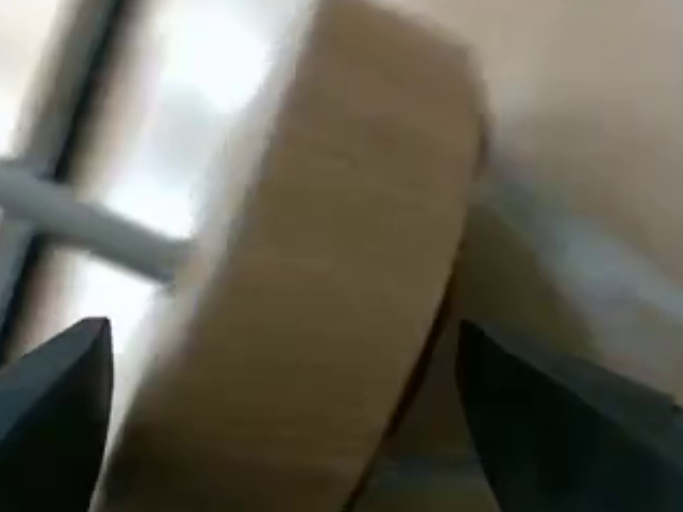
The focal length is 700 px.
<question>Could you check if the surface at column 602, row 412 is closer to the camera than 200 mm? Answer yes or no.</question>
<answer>yes</answer>
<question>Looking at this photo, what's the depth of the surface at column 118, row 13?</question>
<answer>18.5 in</answer>
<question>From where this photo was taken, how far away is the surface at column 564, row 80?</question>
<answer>7.6 in</answer>
